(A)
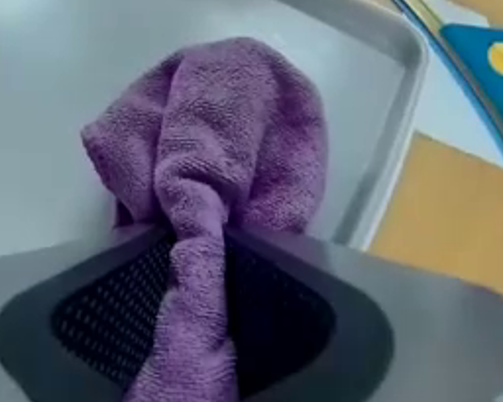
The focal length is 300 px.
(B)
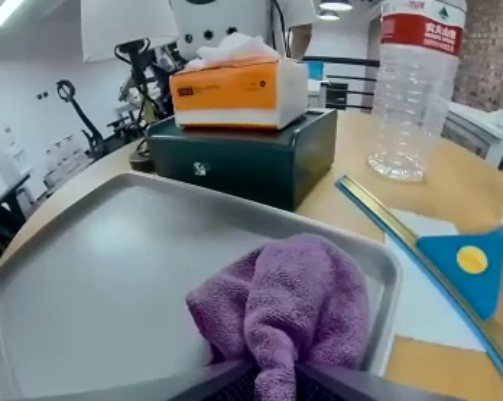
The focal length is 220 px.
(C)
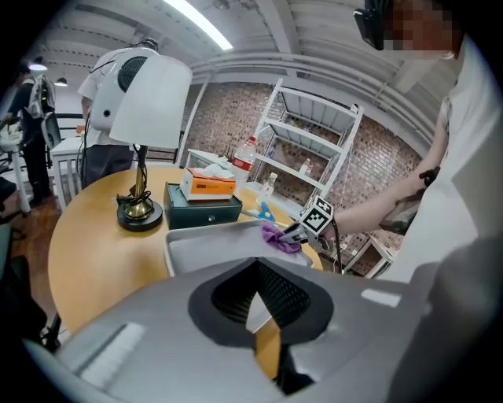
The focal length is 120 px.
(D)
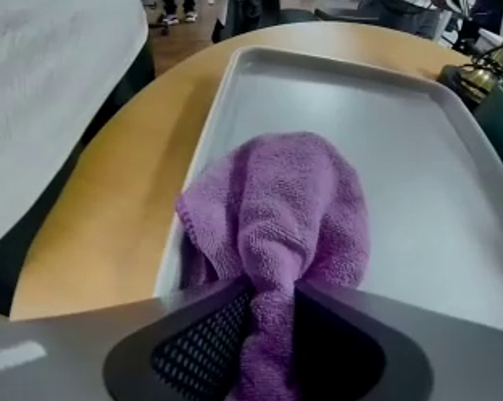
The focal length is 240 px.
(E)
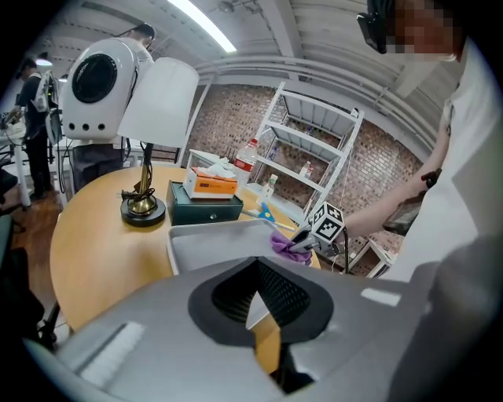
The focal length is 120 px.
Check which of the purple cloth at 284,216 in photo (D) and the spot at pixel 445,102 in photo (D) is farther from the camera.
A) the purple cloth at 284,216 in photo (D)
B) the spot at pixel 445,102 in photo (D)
B) the spot at pixel 445,102 in photo (D)

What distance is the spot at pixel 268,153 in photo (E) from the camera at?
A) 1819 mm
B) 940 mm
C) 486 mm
A) 1819 mm

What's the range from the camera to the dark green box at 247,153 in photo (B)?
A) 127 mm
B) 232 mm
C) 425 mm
B) 232 mm

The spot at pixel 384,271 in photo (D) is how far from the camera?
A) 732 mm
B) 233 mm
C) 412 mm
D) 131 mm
D) 131 mm

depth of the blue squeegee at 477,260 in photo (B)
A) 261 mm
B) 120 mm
B) 120 mm

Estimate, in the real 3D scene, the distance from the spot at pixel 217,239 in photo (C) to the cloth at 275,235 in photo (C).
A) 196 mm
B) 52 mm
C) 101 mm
A) 196 mm

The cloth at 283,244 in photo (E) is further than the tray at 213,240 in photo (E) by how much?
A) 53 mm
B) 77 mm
A) 53 mm

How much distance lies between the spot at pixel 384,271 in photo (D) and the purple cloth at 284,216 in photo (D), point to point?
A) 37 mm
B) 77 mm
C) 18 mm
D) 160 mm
B) 77 mm

